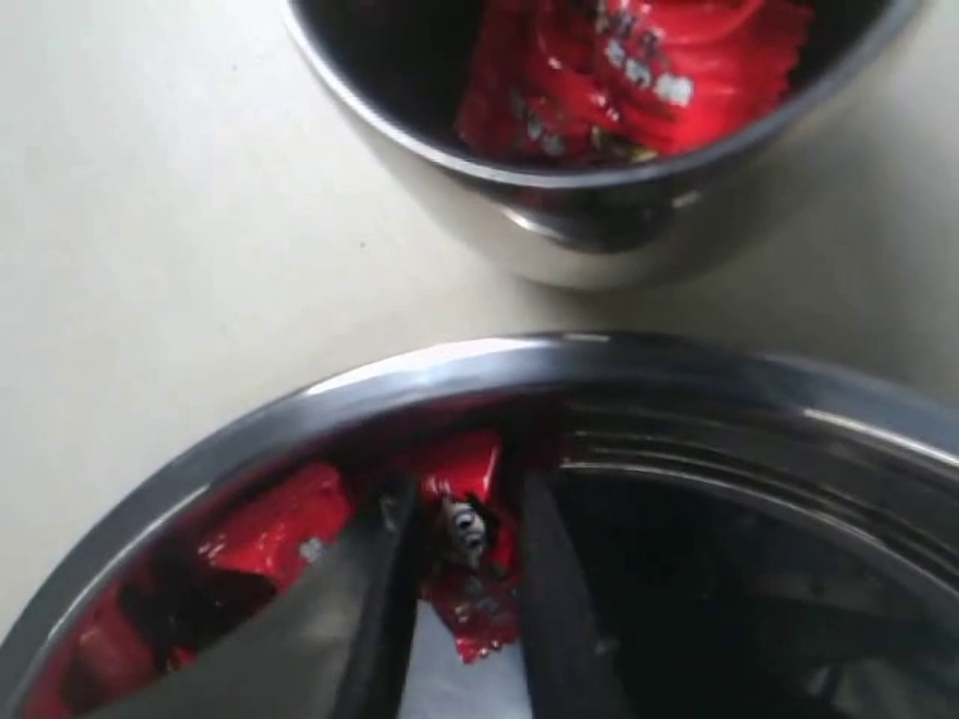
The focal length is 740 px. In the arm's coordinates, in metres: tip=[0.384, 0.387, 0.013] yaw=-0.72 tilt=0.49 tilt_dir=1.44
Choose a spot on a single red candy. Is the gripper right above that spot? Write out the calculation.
Single red candy: at (468, 541)
Where the gripper would land: (473, 526)
Offset right in the image ≈ 0.001 m
Offset up in the image ≈ 0.000 m
Image right, in the arm's axes = (cos(yaw), sin(yaw)) = (cos(-0.72), sin(-0.72)) = (0.752, -0.659)
Image up, in the arm's axes = (-sin(yaw), cos(yaw)) = (0.659, 0.752)
Move = offset right × image right + offset up × image up = 0.001 × (0.752, -0.659) + 0.000 × (0.659, 0.752) = (0.001, -0.001) m
New position = tip + move = (0.384, 0.387) + (0.001, -0.001) = (0.385, 0.386) m
Distance to move = √(0.001² + (-0.001)²) = 0.001 m
Lined up (within 0.02 m)? 0.001 < 0.02, so yes
